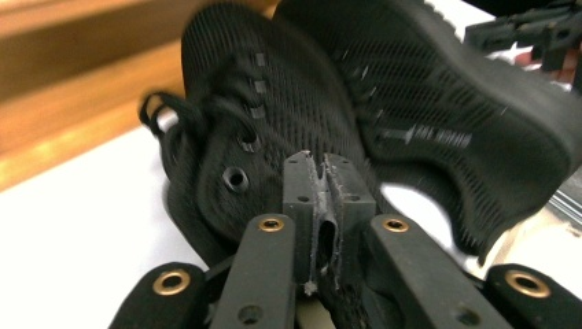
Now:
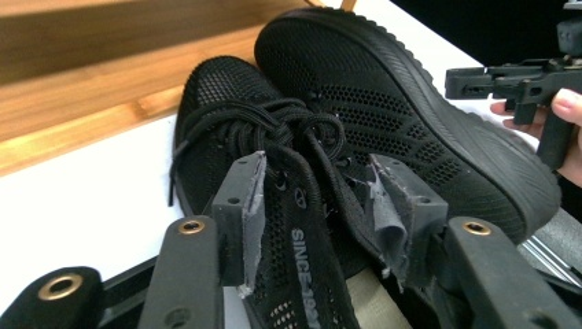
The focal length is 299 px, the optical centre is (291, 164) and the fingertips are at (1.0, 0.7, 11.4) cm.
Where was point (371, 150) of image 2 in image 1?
[402, 101]
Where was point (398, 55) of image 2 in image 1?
[417, 9]
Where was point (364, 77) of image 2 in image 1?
[386, 32]
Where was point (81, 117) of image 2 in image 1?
[110, 110]
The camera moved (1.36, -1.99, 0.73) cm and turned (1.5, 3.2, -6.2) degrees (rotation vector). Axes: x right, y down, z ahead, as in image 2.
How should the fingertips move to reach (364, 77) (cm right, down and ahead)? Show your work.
Same point in image 1: (386, 32)
Lens distortion: small
Corrected for the turn = (386, 32) rotated by (-1.5, -3.2, 6.2) degrees = (380, 53)
Disparity in y = 53 − 77 = -24 px
Pixels from centre = 53 − 164 = -111 px
Depth = (focal length × move down − pixels from centre × move ahead) ÷ disparity = (299 × (-1.99) − (-111) × 0.73) ÷ (-24) = (-595.01 − (-81.03)) ÷ (-24) = -513.98 ÷ (-24) = 21.4 cm
Right of the camera = (x − centre x) × depth ÷ focal length = (364 − 291) × 21.4 ÷ 299 = 5.2 cm
Down from the camera = (y − centre y) × depth ÷ focal length = (77 − 164) × 21.4 ÷ 299 = -6.2 cm
From the fingertips = (right, down, depth) − fingertips = (5.2, -6.2, 21.4) − (1.0, 0.7, 11.4) = (4.2, -6.9, 10.0) cm
Is that point where the fingertips would close? no
